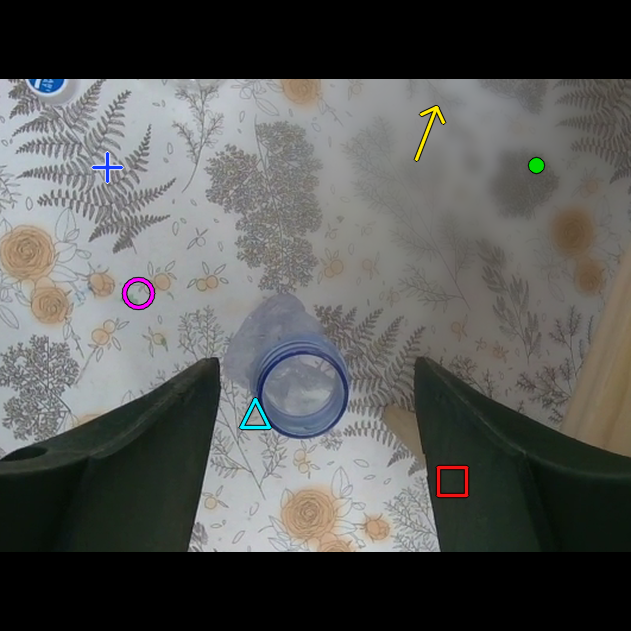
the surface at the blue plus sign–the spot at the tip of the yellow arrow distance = 25.8 centimetres
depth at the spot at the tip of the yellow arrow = 36.7 centimetres
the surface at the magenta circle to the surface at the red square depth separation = 24.2 centimetres
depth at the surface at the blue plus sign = 34.2 centimetres
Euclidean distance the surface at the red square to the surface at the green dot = 34.9 centimetres
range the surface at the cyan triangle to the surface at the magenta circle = 12.6 centimetres
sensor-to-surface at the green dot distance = 37.7 centimetres
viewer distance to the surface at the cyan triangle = 36.1 centimetres
